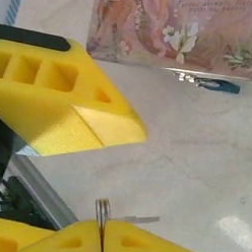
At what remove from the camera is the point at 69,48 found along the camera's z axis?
0.13 metres

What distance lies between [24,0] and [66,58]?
595 mm

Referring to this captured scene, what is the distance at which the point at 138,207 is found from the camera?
1.504 ft

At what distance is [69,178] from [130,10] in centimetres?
28.0

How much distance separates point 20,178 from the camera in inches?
25.10

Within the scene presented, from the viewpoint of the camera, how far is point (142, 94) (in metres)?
0.46

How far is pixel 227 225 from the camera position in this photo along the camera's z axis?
37.9cm

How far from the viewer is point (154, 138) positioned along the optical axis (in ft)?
1.46

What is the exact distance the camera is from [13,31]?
0.14 metres

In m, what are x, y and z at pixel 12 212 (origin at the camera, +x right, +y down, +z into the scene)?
(-0.171, 0.128, 0.599)

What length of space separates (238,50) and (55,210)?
37.4cm

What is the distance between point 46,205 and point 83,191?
0.07 meters

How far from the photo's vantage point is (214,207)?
15.28 inches

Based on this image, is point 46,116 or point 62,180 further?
point 62,180

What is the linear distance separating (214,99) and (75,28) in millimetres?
256

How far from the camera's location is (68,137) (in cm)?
14.9

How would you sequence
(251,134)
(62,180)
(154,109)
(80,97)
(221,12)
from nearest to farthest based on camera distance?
(80,97)
(221,12)
(251,134)
(154,109)
(62,180)

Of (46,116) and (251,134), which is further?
(251,134)

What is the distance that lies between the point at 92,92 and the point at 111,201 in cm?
37.8

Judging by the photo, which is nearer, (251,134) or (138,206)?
(251,134)

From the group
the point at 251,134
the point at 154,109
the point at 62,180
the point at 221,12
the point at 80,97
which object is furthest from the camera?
the point at 62,180

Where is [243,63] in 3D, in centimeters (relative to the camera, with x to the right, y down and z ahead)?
(7.9, -4.3, 27.4)

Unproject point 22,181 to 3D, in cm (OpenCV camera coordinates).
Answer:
(-16.4, 8.7, 63.1)
